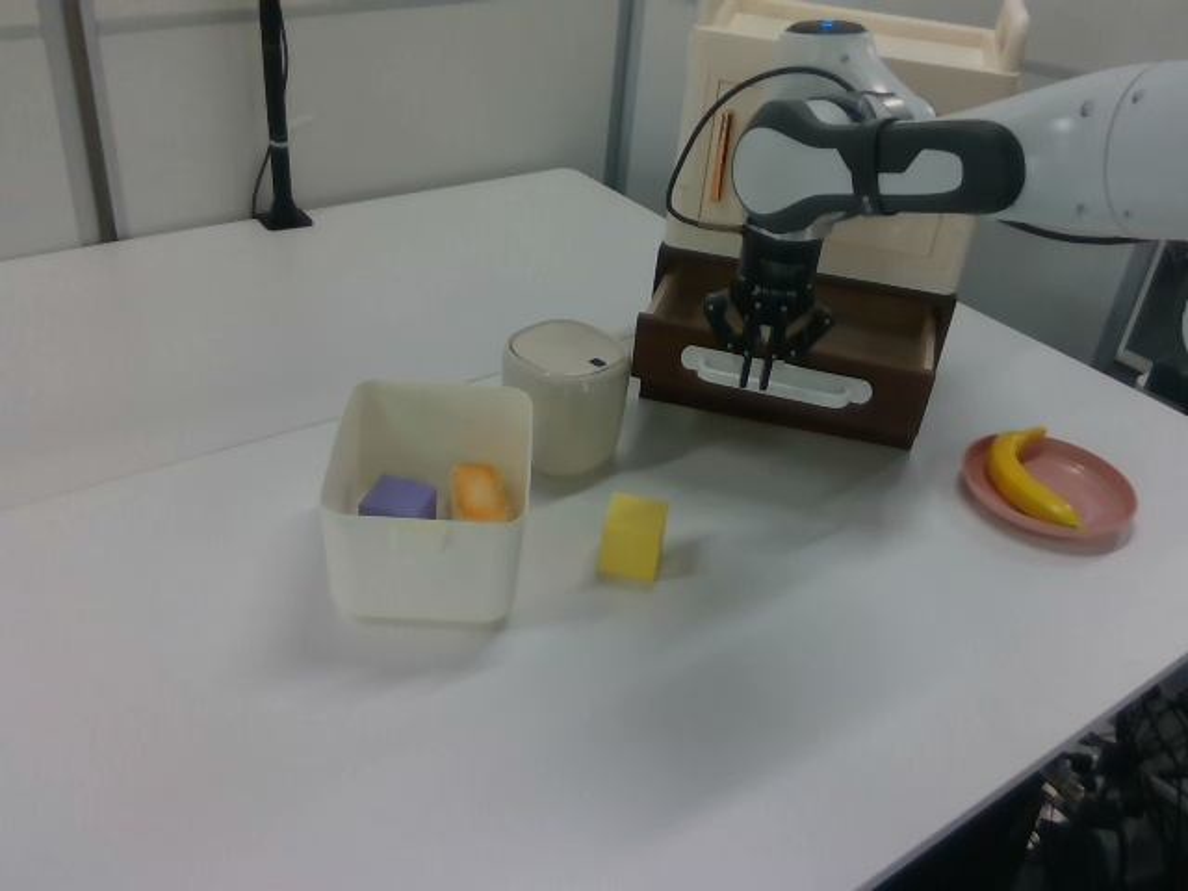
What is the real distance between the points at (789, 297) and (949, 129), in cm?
35.1
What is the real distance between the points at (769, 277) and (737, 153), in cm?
18.4
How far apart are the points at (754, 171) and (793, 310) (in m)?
0.247
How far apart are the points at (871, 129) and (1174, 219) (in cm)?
21.0
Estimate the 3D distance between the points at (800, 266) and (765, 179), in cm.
19.1
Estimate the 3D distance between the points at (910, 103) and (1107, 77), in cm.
21.0
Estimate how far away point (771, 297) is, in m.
1.087
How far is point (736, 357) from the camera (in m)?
1.135
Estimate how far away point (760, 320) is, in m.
1.103
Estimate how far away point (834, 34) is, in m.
0.920
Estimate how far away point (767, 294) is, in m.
1.086
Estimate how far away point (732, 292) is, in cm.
109.0
